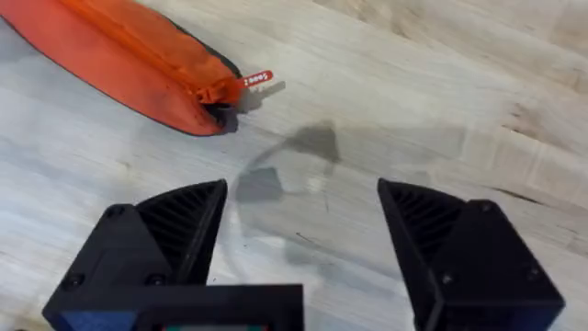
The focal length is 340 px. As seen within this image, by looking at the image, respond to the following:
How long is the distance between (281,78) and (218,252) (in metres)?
0.184

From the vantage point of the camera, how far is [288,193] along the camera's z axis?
33.4 cm

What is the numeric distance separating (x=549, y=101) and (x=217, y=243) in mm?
356

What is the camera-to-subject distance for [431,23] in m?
0.324

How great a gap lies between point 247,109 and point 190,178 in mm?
89

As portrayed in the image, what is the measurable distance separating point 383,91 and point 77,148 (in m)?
0.306

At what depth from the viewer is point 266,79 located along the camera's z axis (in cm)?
30.8

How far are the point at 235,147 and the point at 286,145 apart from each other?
5.0 cm

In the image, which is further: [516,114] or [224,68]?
[516,114]

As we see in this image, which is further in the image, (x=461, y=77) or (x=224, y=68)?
(x=461, y=77)

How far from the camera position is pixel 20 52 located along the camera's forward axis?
32.5 centimetres

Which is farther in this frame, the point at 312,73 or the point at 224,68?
the point at 312,73

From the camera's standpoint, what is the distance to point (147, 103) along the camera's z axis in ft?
0.930

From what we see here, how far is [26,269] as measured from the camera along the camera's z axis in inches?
13.30

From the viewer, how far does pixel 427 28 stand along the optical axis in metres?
0.325

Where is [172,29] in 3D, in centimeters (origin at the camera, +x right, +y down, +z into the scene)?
(-10.8, -11.3, 28.9)

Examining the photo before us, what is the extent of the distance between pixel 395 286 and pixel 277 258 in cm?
12.3

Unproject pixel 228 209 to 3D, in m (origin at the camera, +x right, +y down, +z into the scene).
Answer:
(-0.069, 0.048, 0.335)

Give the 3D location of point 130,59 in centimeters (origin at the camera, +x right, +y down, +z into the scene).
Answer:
(-13.4, -8.1, 26.9)

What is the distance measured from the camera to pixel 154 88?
0.275 metres

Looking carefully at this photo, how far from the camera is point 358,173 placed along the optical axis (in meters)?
0.333
